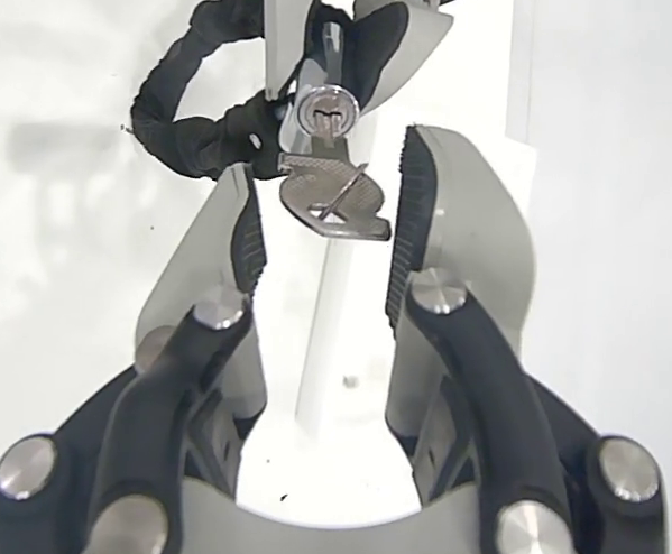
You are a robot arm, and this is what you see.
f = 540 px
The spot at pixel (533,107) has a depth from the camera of 54.3 in.
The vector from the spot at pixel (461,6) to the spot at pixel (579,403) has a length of 57.2 in.
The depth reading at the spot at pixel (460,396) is 3.0 in.
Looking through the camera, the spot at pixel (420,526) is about 2.6 in away.
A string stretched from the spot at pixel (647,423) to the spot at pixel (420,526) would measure 83.4 in.
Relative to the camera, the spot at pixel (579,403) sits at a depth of 65.5 in.
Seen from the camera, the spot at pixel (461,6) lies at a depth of 20.2 in.
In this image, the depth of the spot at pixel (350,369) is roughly 19.8 in.
